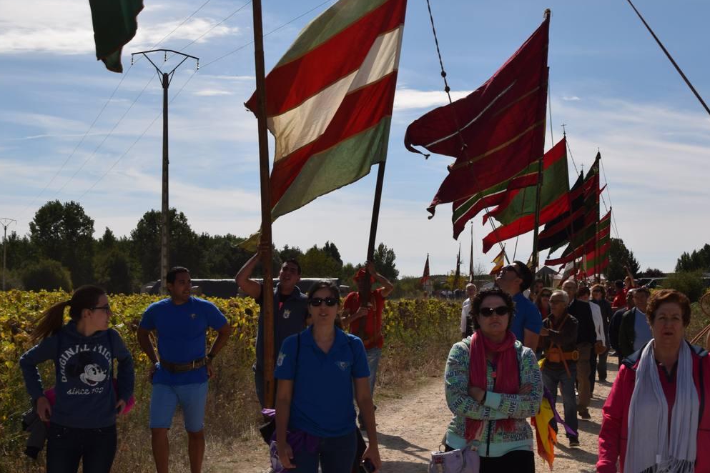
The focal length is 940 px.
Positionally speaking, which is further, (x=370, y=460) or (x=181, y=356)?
(x=181, y=356)

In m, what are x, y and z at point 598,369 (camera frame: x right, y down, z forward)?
(4.48, 2.45, 17.17)

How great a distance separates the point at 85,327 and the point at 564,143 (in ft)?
48.0

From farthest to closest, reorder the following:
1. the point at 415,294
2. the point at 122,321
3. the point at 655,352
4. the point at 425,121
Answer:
the point at 415,294, the point at 122,321, the point at 425,121, the point at 655,352

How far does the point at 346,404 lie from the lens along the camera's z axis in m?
5.57

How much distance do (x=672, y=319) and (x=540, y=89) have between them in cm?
784

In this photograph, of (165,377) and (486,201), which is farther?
(486,201)

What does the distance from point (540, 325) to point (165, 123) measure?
2938cm

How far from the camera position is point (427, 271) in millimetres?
48105

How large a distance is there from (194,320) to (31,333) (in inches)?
148

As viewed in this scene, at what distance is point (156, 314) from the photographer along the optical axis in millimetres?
7931

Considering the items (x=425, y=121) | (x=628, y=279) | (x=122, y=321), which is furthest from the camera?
(x=628, y=279)

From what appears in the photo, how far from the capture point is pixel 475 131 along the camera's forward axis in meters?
12.0

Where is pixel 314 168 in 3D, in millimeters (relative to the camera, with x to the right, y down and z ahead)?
(-364, -616, 8585)

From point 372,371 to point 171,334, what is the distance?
4227 millimetres

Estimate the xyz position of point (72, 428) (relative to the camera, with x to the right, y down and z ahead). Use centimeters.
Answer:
(-176, 120, 595)

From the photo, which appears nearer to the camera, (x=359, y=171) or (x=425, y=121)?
(x=359, y=171)

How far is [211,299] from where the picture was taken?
2270 centimetres

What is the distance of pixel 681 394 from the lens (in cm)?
460

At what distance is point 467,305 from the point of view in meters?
11.1

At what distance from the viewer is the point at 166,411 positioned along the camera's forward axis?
7.84 m

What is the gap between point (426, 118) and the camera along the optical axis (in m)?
11.3

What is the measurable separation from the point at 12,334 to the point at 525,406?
7.24m
